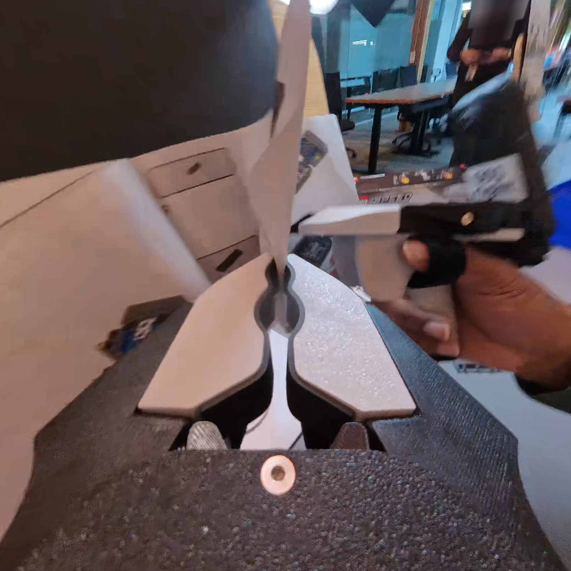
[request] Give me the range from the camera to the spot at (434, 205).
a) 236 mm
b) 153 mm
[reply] b) 153 mm
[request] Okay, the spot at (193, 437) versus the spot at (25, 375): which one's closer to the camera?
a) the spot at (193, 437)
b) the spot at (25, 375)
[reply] a) the spot at (193, 437)
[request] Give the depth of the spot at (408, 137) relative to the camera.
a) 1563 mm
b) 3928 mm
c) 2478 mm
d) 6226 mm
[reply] b) 3928 mm
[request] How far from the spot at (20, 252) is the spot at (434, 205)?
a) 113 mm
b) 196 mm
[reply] b) 196 mm
